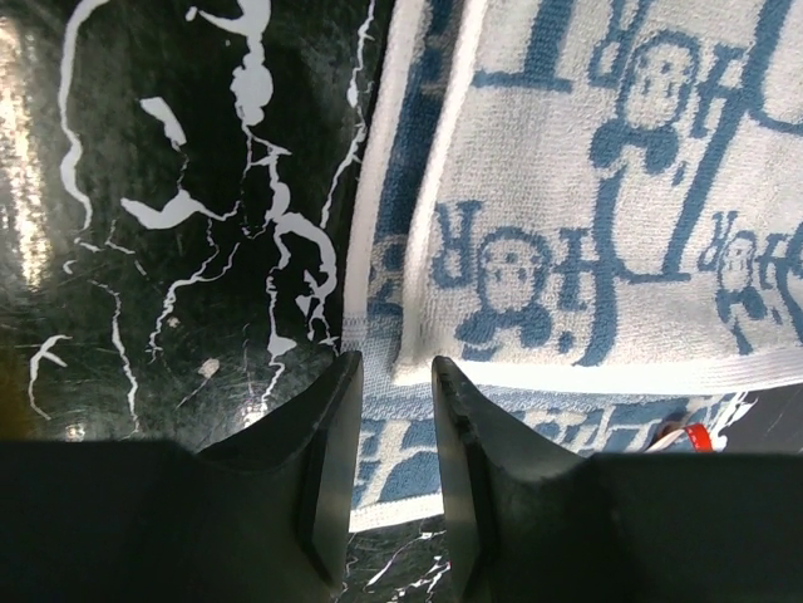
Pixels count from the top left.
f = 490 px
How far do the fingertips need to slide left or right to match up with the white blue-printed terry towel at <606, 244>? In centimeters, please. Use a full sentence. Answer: I need to move sideways to line up with the white blue-printed terry towel at <606, 244>, and the move is 6.6 cm to the right.
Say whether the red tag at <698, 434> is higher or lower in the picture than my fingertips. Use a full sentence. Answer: The red tag at <698, 434> is lower in the picture.
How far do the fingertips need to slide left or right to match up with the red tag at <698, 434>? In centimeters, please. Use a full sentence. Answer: I need to move sideways to line up with the red tag at <698, 434>, and the move is 16.5 cm to the right.
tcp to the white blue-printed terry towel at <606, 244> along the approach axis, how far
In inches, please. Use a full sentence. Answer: Projected onto the approach axis, the distance from the fingertips to the white blue-printed terry towel at <606, 244> comes to 1.3 in.
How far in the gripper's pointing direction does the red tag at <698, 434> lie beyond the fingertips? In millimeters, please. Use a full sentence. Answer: Counting only the direction the gripper points, the red tag at <698, 434> is ahead of the jaw tips by 39 mm.
